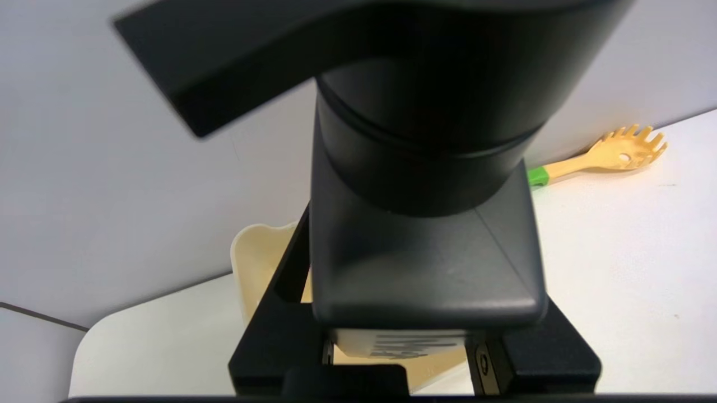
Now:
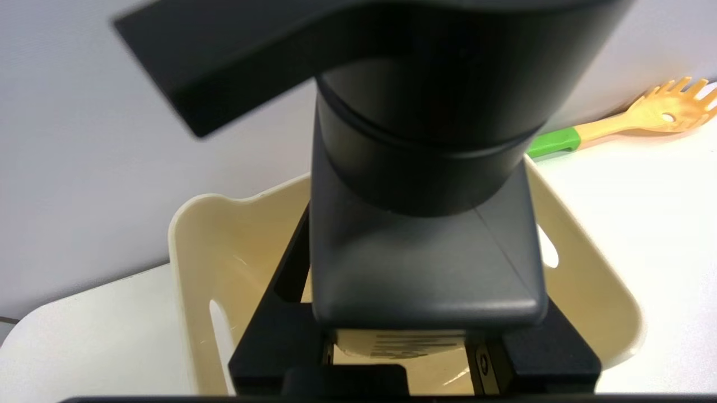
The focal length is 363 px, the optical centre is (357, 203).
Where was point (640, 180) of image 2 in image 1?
[600, 209]
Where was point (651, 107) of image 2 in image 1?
[609, 148]
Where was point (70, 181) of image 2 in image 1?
[151, 214]
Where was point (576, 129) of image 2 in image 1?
[545, 167]
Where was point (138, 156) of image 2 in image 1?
[200, 196]
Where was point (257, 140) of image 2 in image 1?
[287, 183]
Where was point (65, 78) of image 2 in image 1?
[164, 146]
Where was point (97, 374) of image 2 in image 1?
[154, 370]
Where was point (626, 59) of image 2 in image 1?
[579, 113]
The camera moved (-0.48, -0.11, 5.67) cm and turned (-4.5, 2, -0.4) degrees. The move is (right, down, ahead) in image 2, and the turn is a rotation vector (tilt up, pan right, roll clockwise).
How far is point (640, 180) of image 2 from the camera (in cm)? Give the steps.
In image 1: (600, 209)
Lens distortion: small
Without the rotation = (600, 209) rotated by (4.5, -2, 0.4) degrees = (582, 182)
Parallax in x = 582 - 640 = -58 px
Pixels from centre = 582 - 357 = 225 px
Depth = (focal length * move right - pixels from centre * move ahead) / parallax = (363 * (-0.48) - 225 * 5.67) / (-58) = (-174.24 - 1275.75) / (-58) = -1449.99 / (-58) = 25.0 cm
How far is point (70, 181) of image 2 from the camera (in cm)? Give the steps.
In image 1: (151, 214)
Lens distortion: small
Without the rotation = (151, 214) rotated by (4.5, -2, 0.4) degrees = (134, 184)
Parallax in x = 134 - 70 = 64 px
Pixels from centre = 134 - 357 = -223 px
Depth = (focal length * move right - pixels from centre * move ahead) / parallax = (363 * (-0.48) - (-223) * 5.67) / 64 = (-174.24 - (-1264.41)) / 64 = 1090.17 / 64 = 17.0 cm
